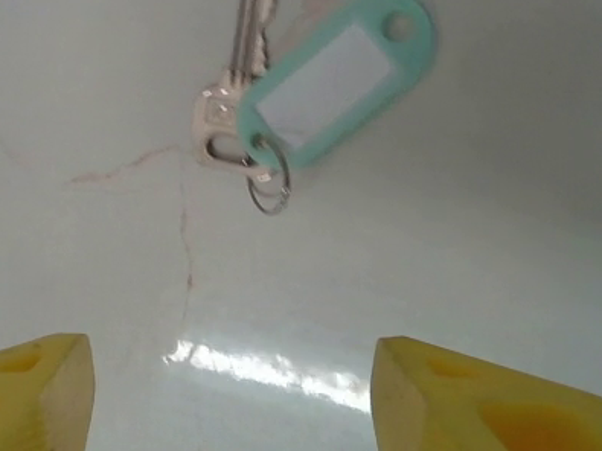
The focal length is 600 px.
Q1. If the silvery metal key @ <218, 148> and the teal tag @ <368, 54> were swept leftward together in the camera's view, which of the teal tag @ <368, 54> or the silvery metal key @ <218, 148> would be at the back, liable to be bumped from behind?
A1. the teal tag

Q2. If the teal tag @ <368, 54> were shoved sideways into the silvery metal key @ <218, 148>, which side of the teal tag @ <368, 54> would take the hit, left or right, as the camera sees it?
A2. left

